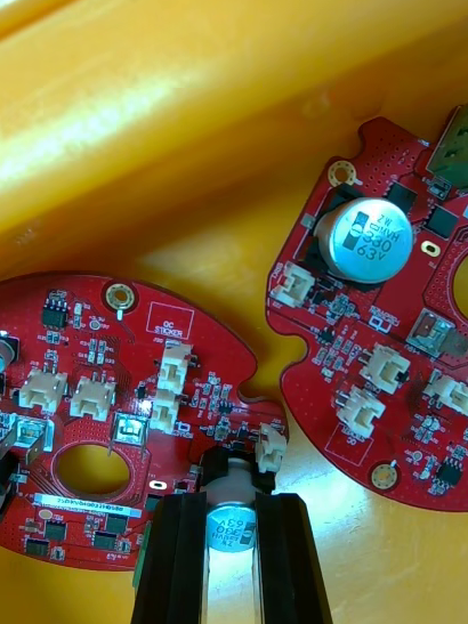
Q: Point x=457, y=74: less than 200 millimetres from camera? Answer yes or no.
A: Yes.
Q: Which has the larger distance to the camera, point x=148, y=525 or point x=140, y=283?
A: Point x=148, y=525.
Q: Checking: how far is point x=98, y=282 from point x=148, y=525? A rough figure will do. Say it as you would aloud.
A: Sixty-five millimetres.
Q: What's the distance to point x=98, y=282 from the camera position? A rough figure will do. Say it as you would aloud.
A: Ninety-five millimetres.
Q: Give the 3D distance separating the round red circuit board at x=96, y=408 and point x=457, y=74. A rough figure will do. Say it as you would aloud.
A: One hundred eight millimetres.
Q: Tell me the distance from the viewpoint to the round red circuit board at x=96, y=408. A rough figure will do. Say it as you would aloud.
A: One hundred two millimetres.
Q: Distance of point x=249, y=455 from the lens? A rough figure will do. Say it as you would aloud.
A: One hundred ten millimetres.
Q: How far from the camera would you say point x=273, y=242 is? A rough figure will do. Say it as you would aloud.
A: One hundred four millimetres.
